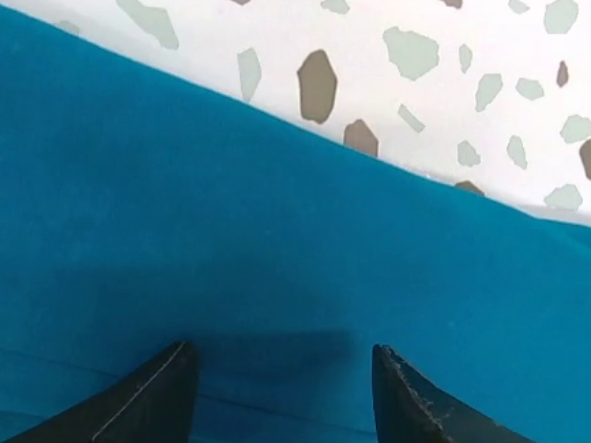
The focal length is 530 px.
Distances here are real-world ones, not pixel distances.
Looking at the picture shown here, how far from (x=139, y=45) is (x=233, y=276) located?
65 millimetres

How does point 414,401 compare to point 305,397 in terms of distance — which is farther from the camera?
point 305,397

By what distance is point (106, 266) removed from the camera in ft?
0.451

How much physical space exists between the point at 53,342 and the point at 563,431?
0.579 ft

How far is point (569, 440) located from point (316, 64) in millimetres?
163

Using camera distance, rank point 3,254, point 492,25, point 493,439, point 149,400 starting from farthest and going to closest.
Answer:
point 492,25 → point 3,254 → point 149,400 → point 493,439

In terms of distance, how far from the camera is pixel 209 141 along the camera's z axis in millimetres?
144

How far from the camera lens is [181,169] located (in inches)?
5.55

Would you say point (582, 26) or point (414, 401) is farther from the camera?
point (582, 26)

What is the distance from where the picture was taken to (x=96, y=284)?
0.451ft

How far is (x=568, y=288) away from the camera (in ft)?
0.599

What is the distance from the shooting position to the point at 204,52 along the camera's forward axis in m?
0.149

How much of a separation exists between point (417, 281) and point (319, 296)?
3.3cm

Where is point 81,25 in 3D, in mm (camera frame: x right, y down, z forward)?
(-54, -49, 139)

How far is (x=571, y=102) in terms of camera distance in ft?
0.616

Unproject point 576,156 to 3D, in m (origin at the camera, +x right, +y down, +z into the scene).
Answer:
(0.101, -0.023, 0.190)

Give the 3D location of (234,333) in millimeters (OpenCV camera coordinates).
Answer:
(-17, 32, 149)

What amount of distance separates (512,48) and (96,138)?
135 mm

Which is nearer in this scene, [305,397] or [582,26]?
[305,397]

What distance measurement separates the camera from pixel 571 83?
0.614 ft

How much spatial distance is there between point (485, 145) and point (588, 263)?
5.7cm

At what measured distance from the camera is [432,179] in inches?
6.56

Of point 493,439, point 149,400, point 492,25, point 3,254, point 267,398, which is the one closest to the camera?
point 493,439
